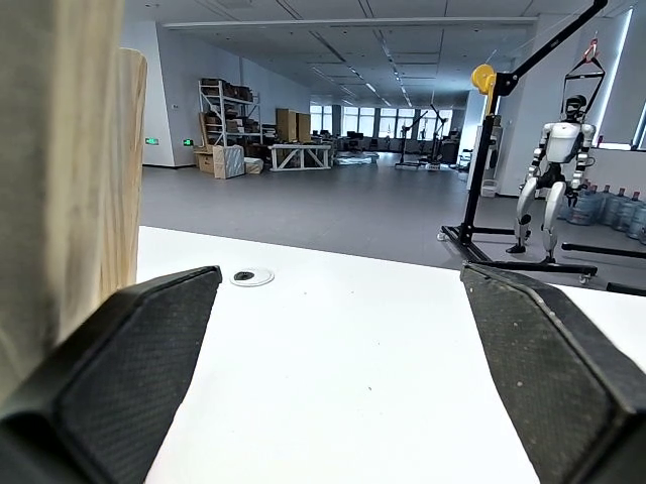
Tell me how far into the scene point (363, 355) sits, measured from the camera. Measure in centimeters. ~28.9 centimeters
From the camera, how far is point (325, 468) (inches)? ~7.5 inches
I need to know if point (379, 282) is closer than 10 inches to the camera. nope
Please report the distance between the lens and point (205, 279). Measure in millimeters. ~89 millimeters
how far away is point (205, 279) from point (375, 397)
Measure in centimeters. ~20.0 centimeters
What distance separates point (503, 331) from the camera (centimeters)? ~7.8 centimeters
